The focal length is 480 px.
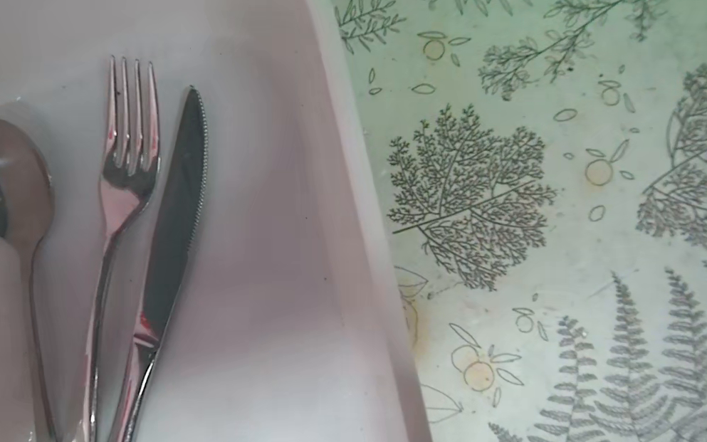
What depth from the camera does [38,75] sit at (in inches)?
6.94

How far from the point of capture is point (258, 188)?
18.0 centimetres

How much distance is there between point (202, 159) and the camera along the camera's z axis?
0.575 ft

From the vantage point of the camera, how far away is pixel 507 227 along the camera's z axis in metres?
0.183

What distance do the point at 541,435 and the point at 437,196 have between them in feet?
0.294

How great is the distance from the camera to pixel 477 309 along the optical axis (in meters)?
0.184

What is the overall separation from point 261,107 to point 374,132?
4.4 cm

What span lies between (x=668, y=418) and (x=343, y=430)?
11.5 cm

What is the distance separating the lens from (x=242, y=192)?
0.180 metres

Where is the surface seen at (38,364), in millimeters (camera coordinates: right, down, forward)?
(-128, 54, 180)

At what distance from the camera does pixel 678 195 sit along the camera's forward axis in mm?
184

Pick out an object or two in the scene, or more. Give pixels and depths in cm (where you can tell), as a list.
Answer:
- white tray (344, 114)
- spoon (7, 196): 17.1 cm
- knife (177, 218): 17.5 cm
- fork (127, 146): 17.6 cm

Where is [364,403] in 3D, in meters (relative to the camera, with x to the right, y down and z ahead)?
(0.003, 0.064, 0.182)

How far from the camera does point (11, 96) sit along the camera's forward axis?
0.580 ft

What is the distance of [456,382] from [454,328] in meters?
0.019
